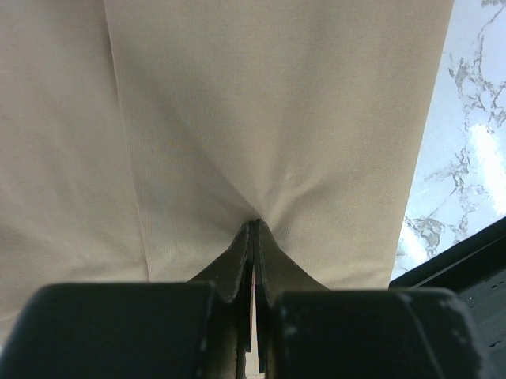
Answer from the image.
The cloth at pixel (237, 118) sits 0.053 meters from the gripper's fingertips.
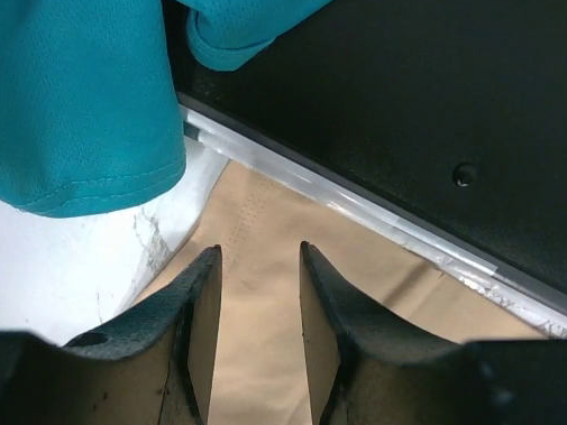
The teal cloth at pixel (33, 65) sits 0.087 meters from the gripper's fingertips.
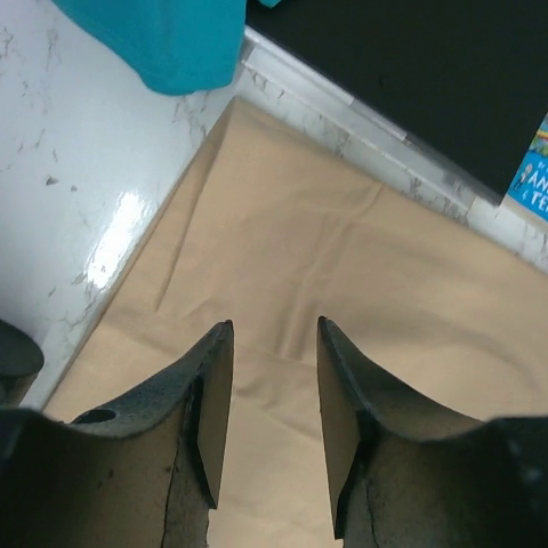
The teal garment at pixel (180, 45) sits 0.189 meters from the gripper's fingertips.
